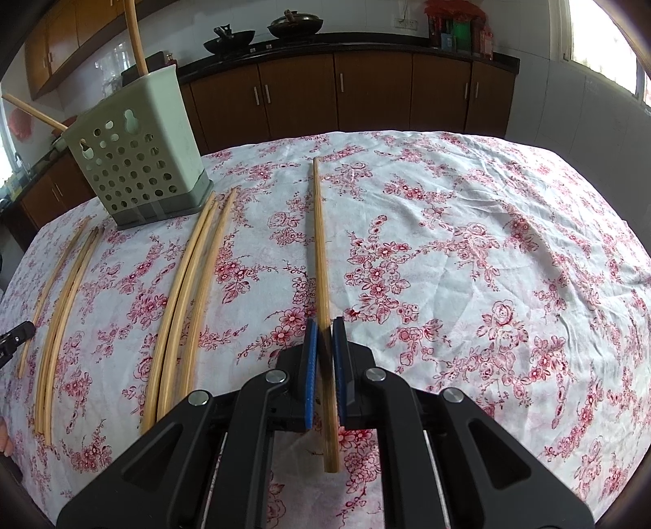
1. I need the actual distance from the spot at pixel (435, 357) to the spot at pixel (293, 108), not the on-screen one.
1.349 meters
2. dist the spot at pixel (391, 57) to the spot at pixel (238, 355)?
1.415 meters
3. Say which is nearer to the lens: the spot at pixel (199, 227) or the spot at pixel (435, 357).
the spot at pixel (435, 357)
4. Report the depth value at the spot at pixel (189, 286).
0.155 meters
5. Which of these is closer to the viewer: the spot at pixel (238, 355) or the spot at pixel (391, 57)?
the spot at pixel (238, 355)
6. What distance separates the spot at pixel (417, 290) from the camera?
0.143 meters
